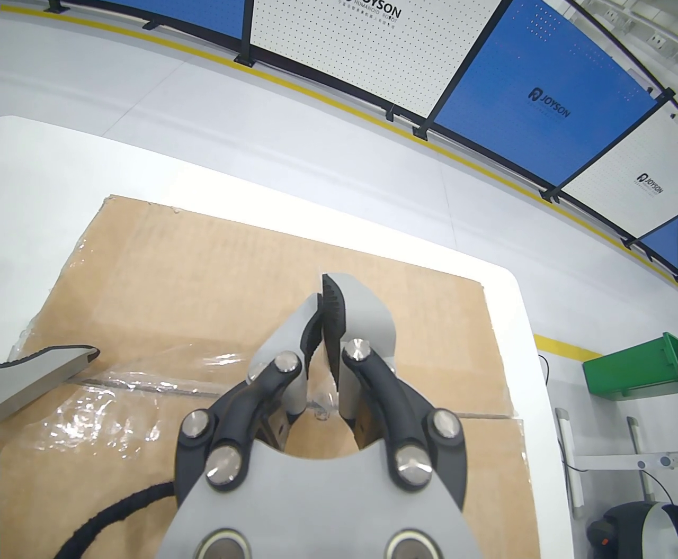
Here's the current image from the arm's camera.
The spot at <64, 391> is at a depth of 4.6 in.
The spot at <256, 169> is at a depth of 52.0 in.
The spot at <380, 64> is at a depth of 70.4 in.
